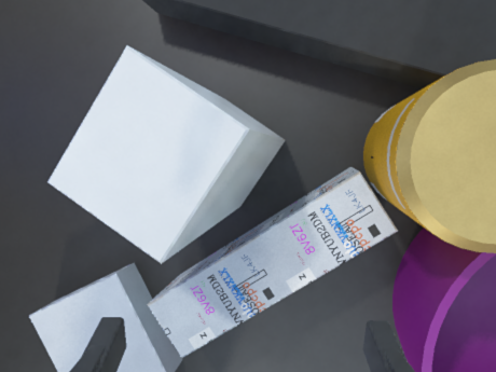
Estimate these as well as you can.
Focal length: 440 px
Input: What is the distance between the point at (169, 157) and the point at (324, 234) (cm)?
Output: 10.7 centimeters.
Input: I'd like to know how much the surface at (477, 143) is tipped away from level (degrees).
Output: 0 degrees.
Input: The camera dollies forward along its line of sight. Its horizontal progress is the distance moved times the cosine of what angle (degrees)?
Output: 80 degrees.
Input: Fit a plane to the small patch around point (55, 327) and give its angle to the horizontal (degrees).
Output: 0 degrees.
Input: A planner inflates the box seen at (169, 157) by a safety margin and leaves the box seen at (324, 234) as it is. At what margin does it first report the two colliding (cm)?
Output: 1.6 centimeters.
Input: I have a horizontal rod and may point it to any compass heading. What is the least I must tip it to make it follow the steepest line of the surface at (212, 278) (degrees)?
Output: 0 degrees.
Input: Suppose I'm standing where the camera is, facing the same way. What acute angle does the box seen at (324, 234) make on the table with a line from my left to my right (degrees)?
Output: 33 degrees.
